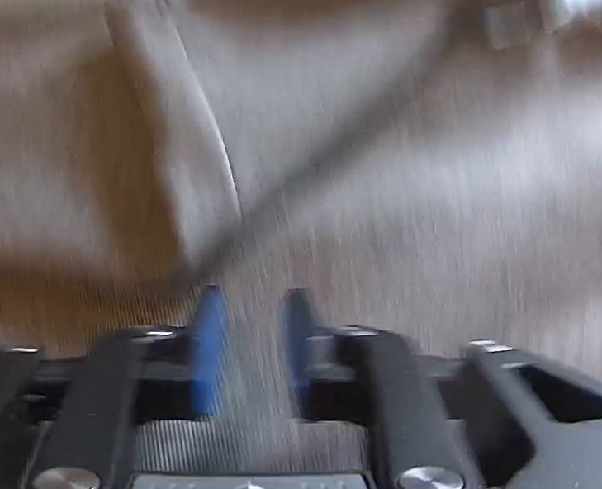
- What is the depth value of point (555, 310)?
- Approx. 18.8cm.
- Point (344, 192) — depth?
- Approx. 19.4cm.
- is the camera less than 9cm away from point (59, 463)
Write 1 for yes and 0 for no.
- 1
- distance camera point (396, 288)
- Approx. 18.4cm.
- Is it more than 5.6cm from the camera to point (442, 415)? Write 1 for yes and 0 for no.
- 1
